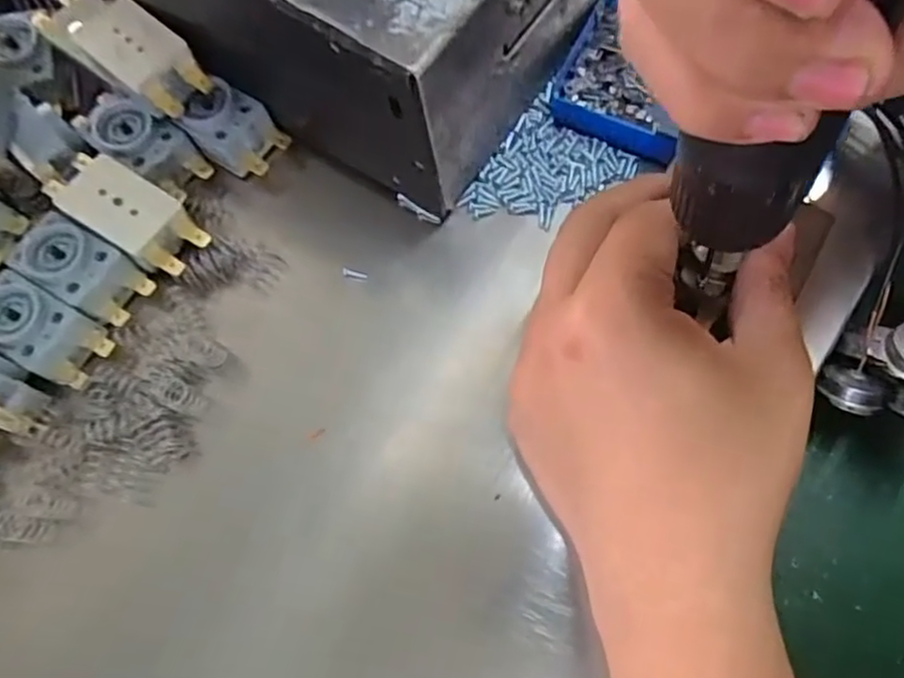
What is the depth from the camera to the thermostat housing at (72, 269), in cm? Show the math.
Edges: (34, 223), (149, 295)
True span parallel to the image plane ≈ 5.1 cm
Apparent span = √((149 - 34)² + (295 - 223)²) = 136 px
Focal length ≈ 650 px
Depth = focal length · true span / apparent span = 650 · 5.1 / 136 = 24.4 cm
